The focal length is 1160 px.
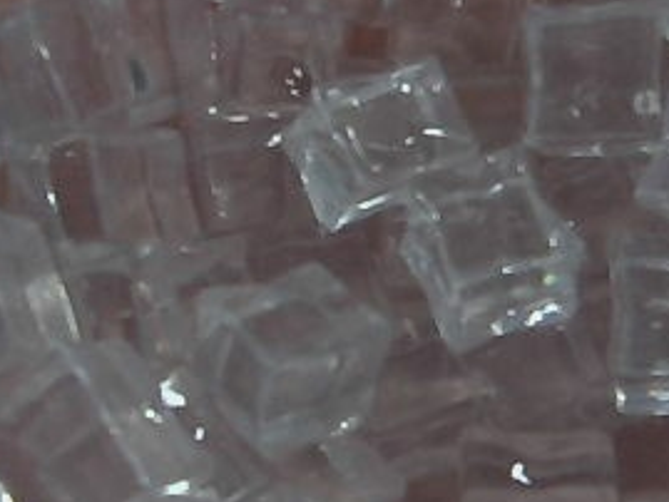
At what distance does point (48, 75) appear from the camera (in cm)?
18.7

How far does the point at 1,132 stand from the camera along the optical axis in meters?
0.183

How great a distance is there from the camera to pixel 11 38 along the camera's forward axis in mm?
182

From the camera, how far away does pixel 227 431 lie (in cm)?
17.2

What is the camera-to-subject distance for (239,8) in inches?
8.22

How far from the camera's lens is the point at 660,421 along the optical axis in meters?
0.194

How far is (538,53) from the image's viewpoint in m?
0.203

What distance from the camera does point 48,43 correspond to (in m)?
0.186

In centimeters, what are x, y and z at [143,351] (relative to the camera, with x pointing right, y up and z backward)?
(-2.9, -1.5, -17.3)

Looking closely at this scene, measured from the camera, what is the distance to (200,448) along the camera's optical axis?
16.7 centimetres
